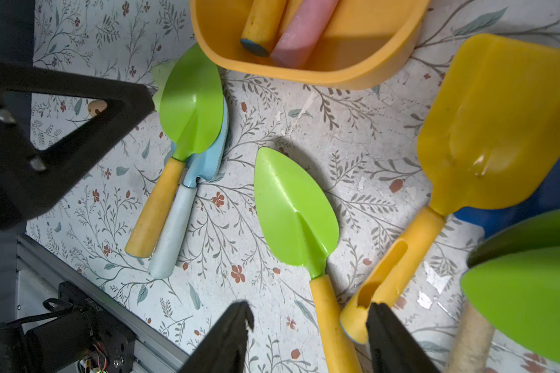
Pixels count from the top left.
Is the pink handle at pixel (290,54) within 4.3 cm of the gripper's line of approach? (Y/N)
N
How far the fingers are from the yellow shovel at pixel (521,94)? (Unit: centimeters) Just the number.
15.5
How far forward is the pink handle at pixel (290,54), measured from the fingertips along where the gripper points? (Unit: centimeters) Just the number.
13.8
